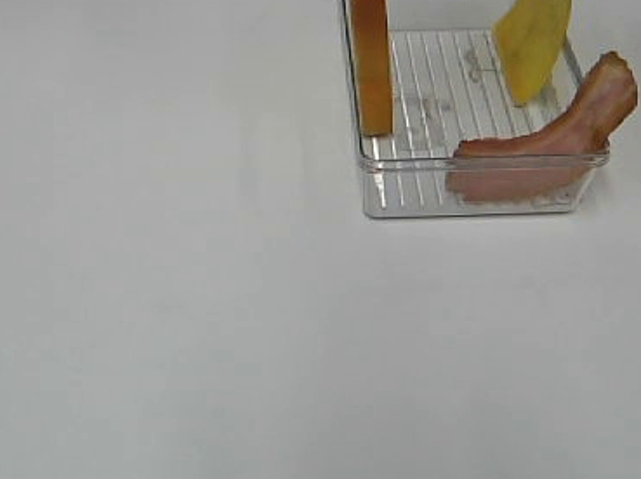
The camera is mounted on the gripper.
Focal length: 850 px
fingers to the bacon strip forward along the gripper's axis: 34.4 cm
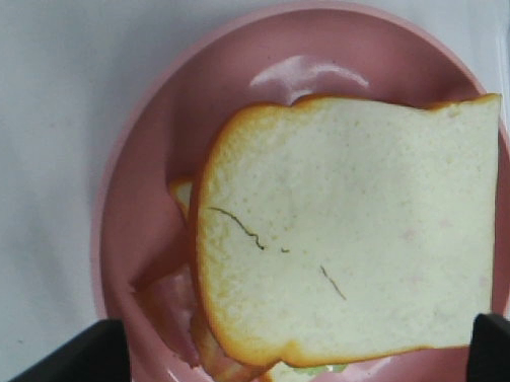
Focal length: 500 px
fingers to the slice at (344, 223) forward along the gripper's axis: 7.6 cm
